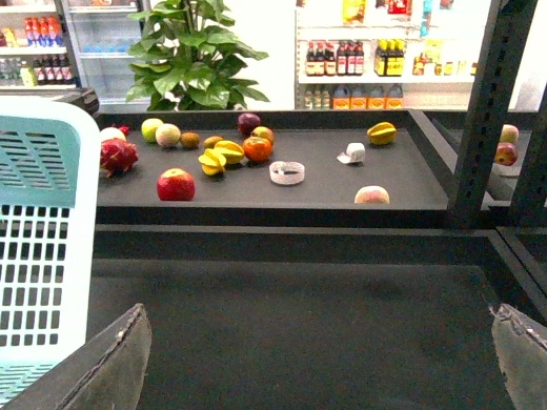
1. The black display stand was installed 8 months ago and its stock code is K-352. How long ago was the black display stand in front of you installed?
The black display stand was installed 8 months ago.
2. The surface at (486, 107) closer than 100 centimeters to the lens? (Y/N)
Y
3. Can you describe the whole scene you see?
I see what looks like a grocery store, with a black display stand holding scattered fruit and a couple of white items. A pale basket stands on the left, and a leafy plant and shelves of bottles are in the background. The front section of the display is empty, and parts of my gripper show at the lower left and right edges.
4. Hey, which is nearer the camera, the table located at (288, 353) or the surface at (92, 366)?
surface at (92, 366)
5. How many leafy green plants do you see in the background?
One leafy plant.
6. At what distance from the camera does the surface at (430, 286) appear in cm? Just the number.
73.9
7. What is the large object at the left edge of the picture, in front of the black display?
It is a white and pale teal basket with a grid of openings in its side.
